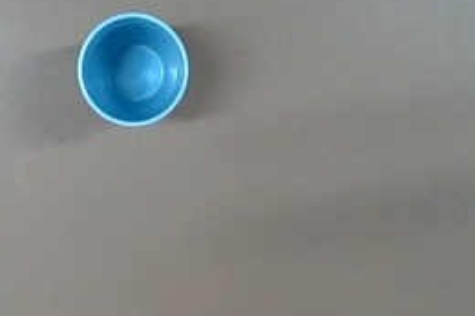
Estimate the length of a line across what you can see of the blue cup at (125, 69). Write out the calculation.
Real size ≈ 8.1 cm
Edges: (79, 69), (189, 69)
Apparent size = 189 - 79 = 110 px
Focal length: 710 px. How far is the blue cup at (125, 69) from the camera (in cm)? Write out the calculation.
Depth = focal length × real size / apparent size = 710 × 8.1 / 110 = 52.3 cm
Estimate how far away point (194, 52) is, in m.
0.59
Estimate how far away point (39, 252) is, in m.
0.61
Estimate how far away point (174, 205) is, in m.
0.61
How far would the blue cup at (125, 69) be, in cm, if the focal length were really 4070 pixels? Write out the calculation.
Depth = focal length × real size / apparent size = 4070 × 8.1 / 110 = 299.7 cm
